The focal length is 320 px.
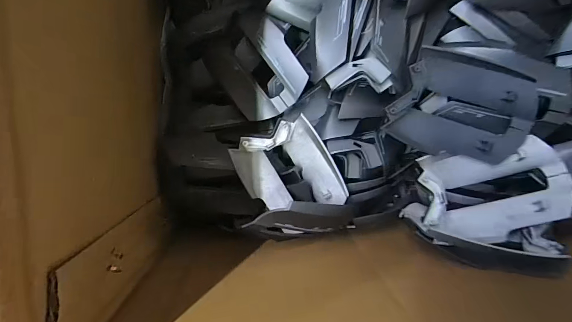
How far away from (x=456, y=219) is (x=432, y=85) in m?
0.086

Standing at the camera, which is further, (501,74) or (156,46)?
(156,46)

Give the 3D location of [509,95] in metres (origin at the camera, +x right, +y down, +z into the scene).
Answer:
(0.129, -0.038, 0.186)

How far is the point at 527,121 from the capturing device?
0.189 metres

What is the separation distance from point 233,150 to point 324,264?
9.3 centimetres

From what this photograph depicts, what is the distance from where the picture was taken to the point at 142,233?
0.202m

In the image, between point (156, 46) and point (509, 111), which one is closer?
point (509, 111)

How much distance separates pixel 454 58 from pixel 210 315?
0.198 metres

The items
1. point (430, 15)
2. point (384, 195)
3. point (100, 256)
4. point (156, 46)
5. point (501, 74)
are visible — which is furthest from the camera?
point (384, 195)

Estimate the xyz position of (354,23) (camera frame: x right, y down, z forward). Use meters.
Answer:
(0.044, -0.089, 0.208)

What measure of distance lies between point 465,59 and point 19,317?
236 mm

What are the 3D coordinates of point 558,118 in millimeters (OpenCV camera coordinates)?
(159, -24, 188)

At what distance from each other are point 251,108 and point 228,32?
0.058 m

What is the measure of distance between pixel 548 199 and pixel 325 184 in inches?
4.97

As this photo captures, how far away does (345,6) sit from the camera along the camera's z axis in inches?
8.00

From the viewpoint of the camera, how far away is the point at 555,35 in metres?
0.195

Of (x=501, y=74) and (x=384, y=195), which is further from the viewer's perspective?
(x=384, y=195)

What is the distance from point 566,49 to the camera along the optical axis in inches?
7.63

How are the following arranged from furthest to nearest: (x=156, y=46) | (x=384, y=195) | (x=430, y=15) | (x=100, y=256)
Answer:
(x=384, y=195) > (x=156, y=46) > (x=430, y=15) > (x=100, y=256)

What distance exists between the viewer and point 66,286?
0.402 ft

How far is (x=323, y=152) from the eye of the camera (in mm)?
215

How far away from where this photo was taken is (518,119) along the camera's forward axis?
19.1 centimetres

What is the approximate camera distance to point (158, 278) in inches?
7.43
